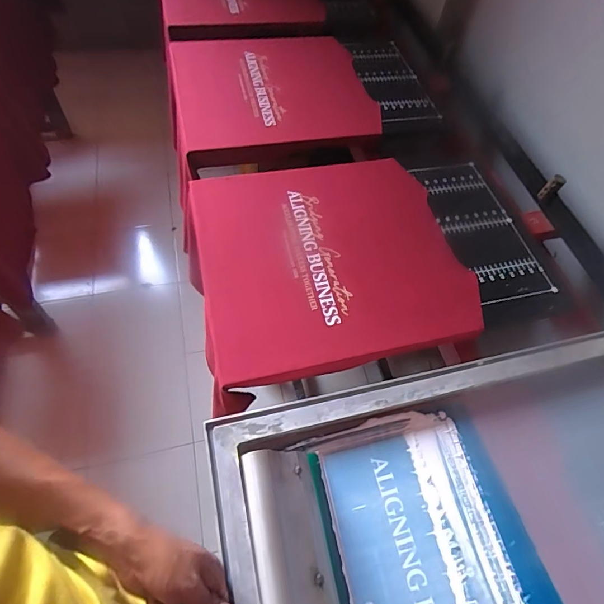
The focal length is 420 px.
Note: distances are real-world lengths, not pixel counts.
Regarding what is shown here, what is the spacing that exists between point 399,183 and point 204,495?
3.113 ft

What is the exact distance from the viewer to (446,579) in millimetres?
482

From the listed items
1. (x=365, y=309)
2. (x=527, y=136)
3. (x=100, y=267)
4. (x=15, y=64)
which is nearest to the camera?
(x=365, y=309)

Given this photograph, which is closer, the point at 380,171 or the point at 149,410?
the point at 380,171

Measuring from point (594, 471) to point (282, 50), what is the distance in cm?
104.2

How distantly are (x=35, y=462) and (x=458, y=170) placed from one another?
80.9cm

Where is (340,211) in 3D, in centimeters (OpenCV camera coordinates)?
(7.2, -16.8, 75.4)

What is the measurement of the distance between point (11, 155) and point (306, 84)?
0.703 meters

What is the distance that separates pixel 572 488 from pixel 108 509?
1.790 ft

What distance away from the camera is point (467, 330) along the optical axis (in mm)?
636

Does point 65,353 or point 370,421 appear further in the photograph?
point 65,353

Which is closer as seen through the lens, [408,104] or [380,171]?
[380,171]

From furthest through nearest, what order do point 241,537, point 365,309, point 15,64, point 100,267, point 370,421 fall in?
point 100,267
point 15,64
point 365,309
point 370,421
point 241,537

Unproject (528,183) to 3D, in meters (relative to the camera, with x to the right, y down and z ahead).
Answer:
(0.485, -0.256, 0.861)

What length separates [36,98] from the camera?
1.450 m

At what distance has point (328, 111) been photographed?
87.8cm

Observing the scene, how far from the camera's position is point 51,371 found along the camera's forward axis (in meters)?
1.414

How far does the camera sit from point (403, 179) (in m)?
0.800

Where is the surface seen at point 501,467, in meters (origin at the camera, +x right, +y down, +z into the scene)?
(0.269, 0.219, 0.560)

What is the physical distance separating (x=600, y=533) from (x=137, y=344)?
135.1cm

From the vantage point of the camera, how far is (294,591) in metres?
0.407

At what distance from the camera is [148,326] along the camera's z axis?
1516 mm

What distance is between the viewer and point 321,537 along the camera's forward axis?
18.36 inches
